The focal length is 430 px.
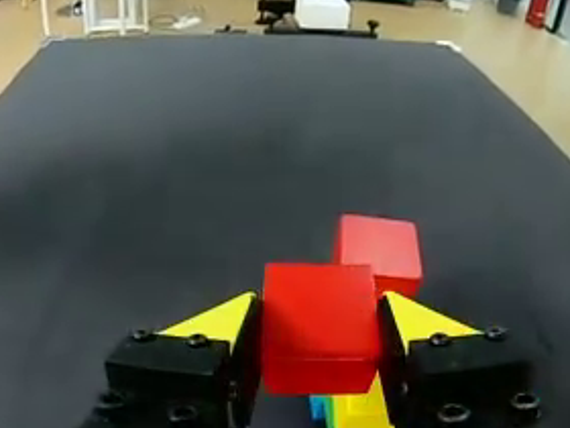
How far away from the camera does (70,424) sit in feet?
0.656

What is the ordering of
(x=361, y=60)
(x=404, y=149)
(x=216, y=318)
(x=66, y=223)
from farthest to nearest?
(x=361, y=60) → (x=404, y=149) → (x=66, y=223) → (x=216, y=318)

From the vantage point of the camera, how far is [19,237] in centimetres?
29.2

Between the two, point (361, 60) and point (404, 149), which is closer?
point (404, 149)

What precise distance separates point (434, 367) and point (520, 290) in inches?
10.44

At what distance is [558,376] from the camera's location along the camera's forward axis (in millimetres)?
231

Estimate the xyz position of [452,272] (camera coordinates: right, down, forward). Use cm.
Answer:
(12.2, 4.6, 30.1)

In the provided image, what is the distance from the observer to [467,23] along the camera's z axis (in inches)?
130.57

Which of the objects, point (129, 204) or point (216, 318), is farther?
point (129, 204)

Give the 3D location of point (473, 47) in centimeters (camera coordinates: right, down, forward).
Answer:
(142.1, -123.4, 286.0)

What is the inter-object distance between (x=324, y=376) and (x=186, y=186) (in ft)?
0.894

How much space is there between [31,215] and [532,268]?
0.405 meters

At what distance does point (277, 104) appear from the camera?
0.463 m

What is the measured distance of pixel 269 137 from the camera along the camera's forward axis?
0.415m

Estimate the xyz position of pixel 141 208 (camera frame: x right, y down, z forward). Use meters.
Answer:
(-0.114, -0.001, 0.331)

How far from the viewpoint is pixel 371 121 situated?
452 mm

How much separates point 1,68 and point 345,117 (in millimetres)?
2616

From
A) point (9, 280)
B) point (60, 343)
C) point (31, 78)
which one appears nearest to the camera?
point (60, 343)

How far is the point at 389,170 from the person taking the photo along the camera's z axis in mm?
389

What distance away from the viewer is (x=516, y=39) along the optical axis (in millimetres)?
3153

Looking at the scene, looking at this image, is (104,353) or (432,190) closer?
(104,353)

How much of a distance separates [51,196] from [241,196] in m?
0.165

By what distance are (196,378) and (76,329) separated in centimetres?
21.6
